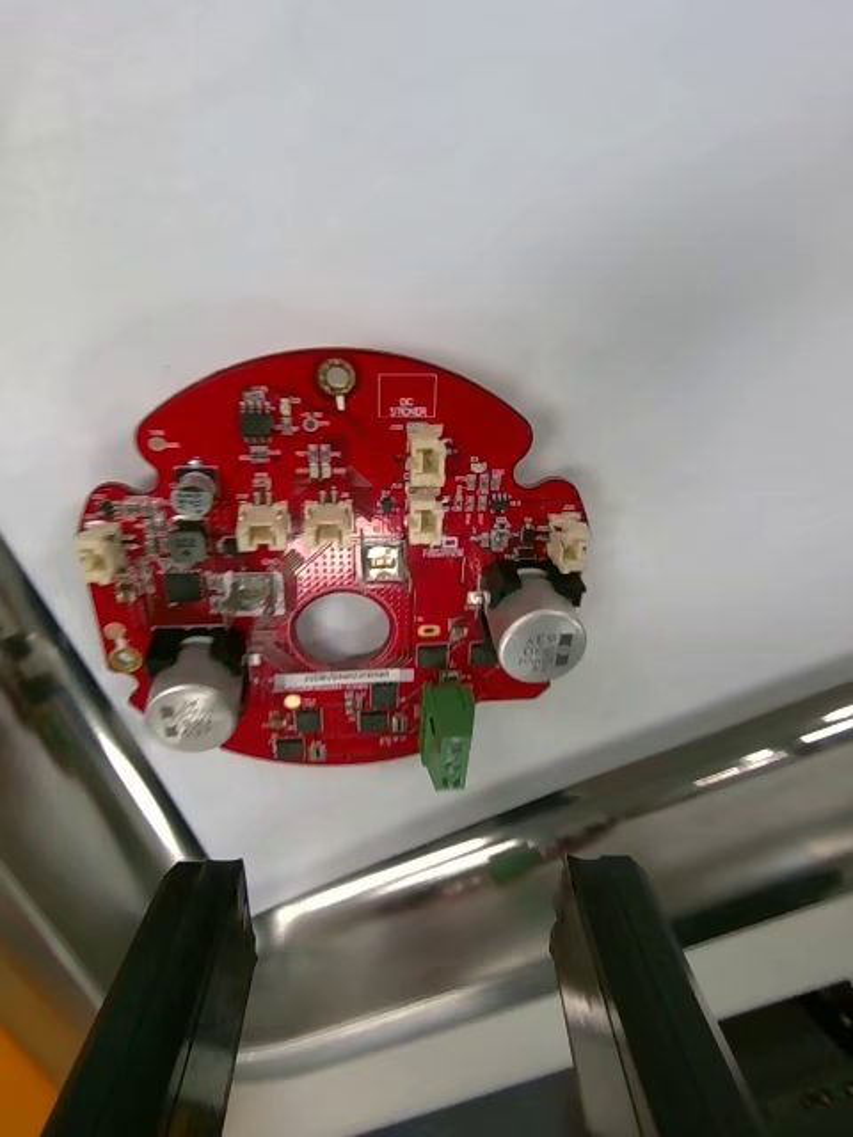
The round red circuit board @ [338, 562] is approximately 9.0 cm in width.
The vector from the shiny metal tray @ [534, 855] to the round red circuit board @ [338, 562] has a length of 8.6 cm.
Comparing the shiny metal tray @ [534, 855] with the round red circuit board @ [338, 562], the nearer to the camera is the round red circuit board.
